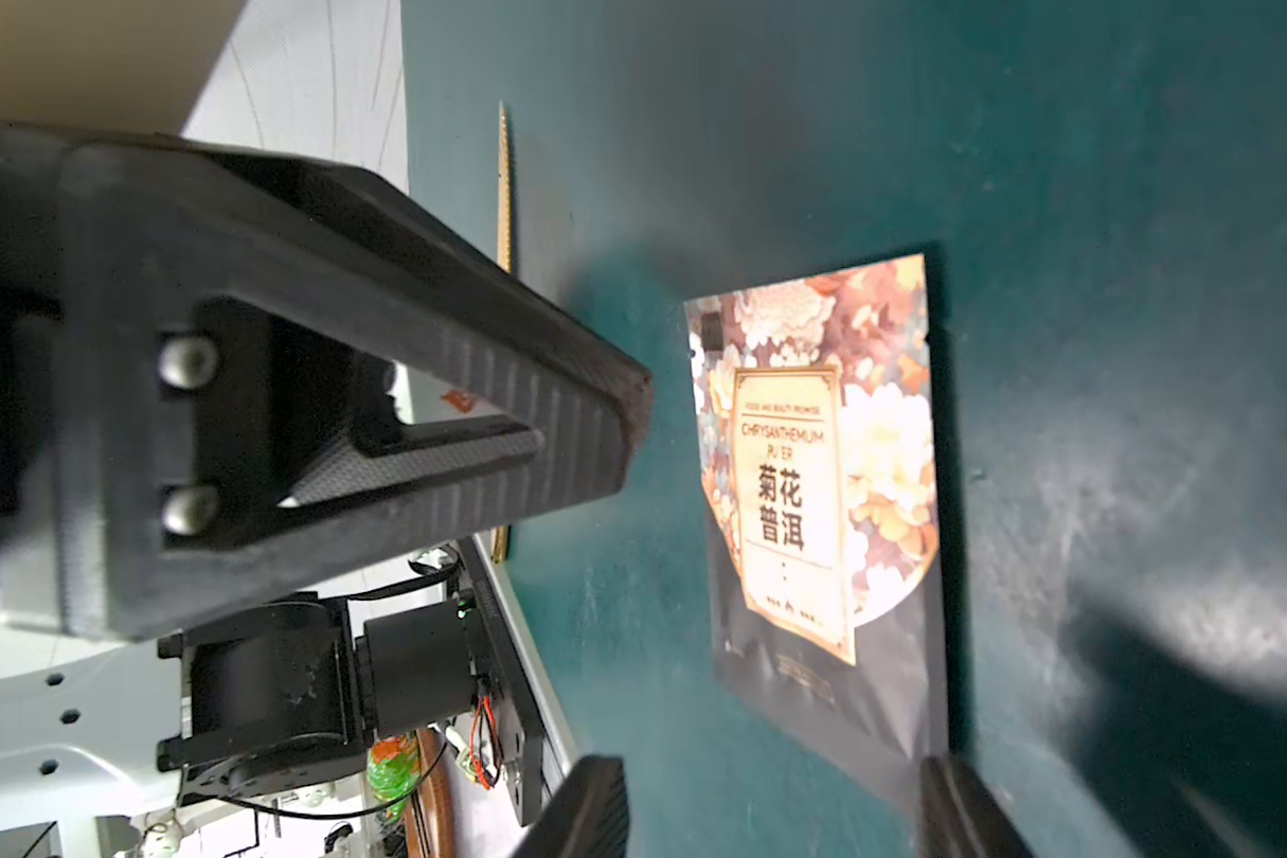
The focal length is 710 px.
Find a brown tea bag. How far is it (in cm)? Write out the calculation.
Position in the image: (812, 484)
Opposite edges: (805, 278), (836, 762)
Span in the image = sqrt((836 - 805)**2 + (762 - 278)**2) = 485 px
True span ~ 9.1 cm
Distance = focal length * true span / span in the image = 710 * 9.1 / 485 = 13.3 cm
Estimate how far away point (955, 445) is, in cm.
11.3
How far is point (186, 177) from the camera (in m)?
0.092
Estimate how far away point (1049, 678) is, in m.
0.102
